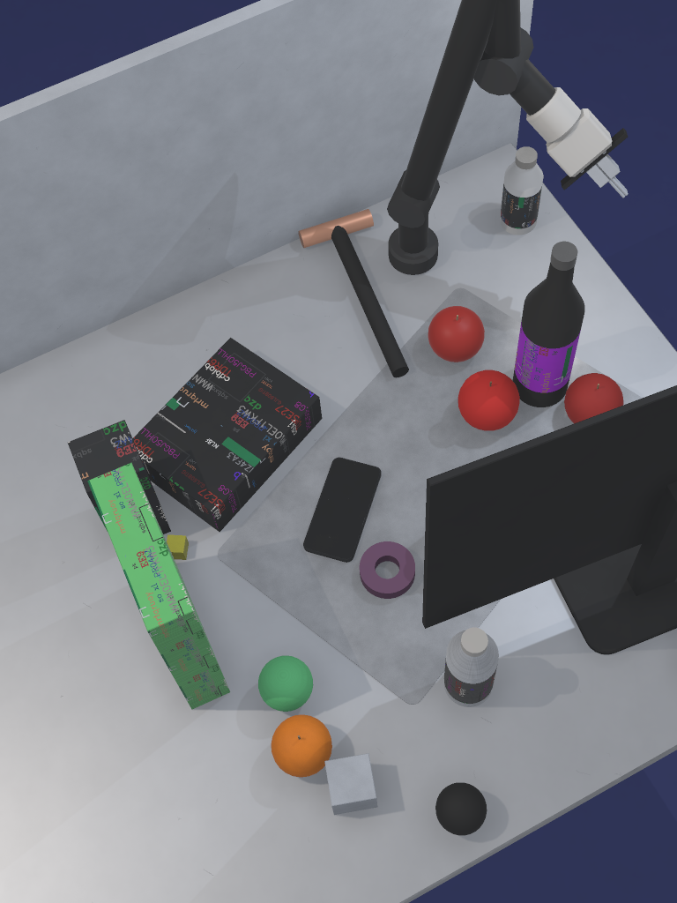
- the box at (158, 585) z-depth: 4.2 ft
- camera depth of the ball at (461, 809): 4.5 ft
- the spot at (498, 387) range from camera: 5.3 ft
